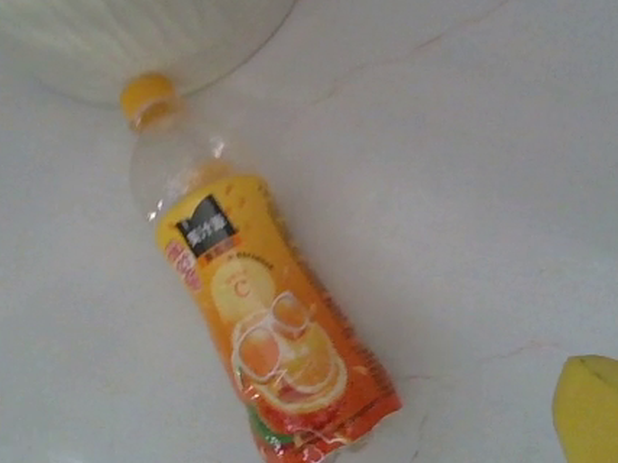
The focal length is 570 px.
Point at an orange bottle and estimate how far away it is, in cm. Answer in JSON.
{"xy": [268, 334], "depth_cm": 23.5}
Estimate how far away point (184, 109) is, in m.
0.33
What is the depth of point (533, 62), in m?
0.30
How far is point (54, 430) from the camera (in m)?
0.31
